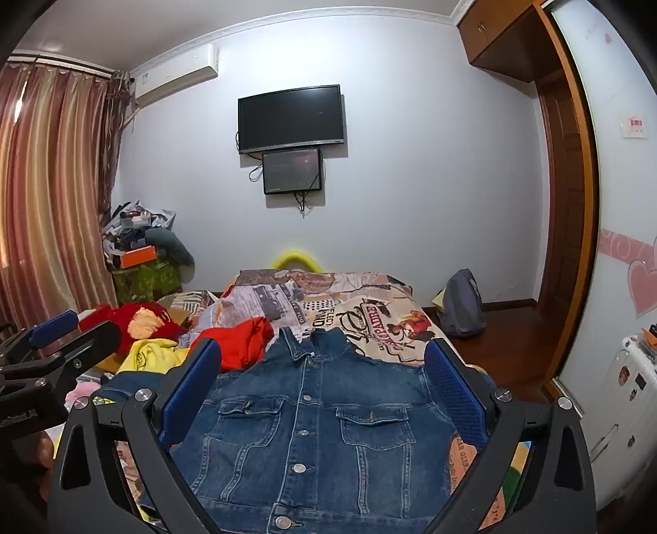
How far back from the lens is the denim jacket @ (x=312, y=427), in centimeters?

About 37.1 cm.

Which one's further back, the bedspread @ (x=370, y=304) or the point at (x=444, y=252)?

Probably the point at (x=444, y=252).

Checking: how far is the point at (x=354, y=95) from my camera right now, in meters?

Close to 1.450 m.

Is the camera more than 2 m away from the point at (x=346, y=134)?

no

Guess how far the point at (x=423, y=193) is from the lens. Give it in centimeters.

The point at (x=423, y=193) sits about 161.0 cm away.

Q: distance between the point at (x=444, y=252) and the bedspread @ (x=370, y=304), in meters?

~1.148 m

